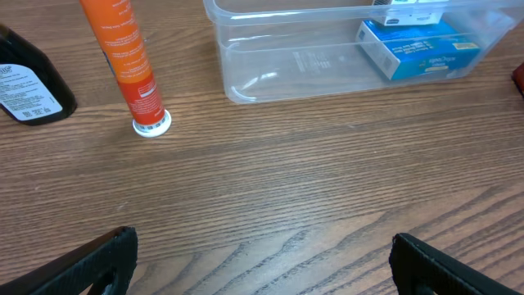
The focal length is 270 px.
For the orange tube versus the small dark bottle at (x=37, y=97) in the camera frame, the vertical direction is up.
Relative to the container at (x=293, y=54), the orange tube is on the left in the image.
The answer for where the orange tube is vertically in the image relative to the white cap at (x=153, y=130) is up.
In the frame, the container at (x=293, y=54) relative to the small dark bottle is on the right.
Since the container at (x=293, y=54) won't move, the white cap at (x=153, y=130) must go to the right in the image to meet it.
the orange tube is the destination; in depth from the camera, the container at (x=293, y=54) goes closer
